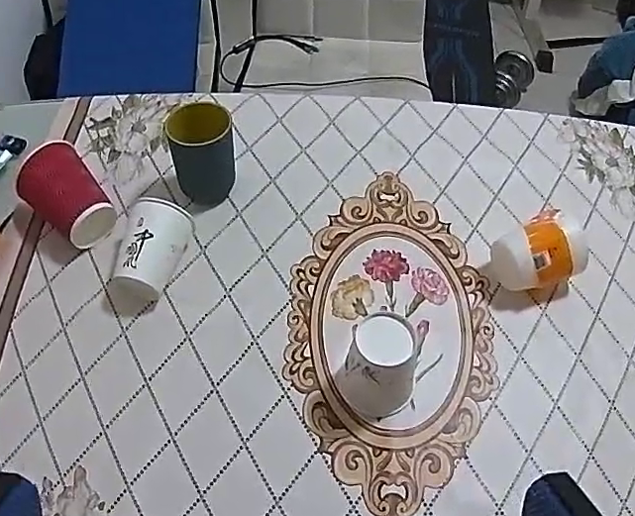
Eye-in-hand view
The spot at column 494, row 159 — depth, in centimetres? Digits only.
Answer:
75.0
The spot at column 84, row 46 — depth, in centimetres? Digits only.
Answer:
115.4
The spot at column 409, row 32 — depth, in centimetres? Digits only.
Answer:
138.5
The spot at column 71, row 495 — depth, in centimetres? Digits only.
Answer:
48.8
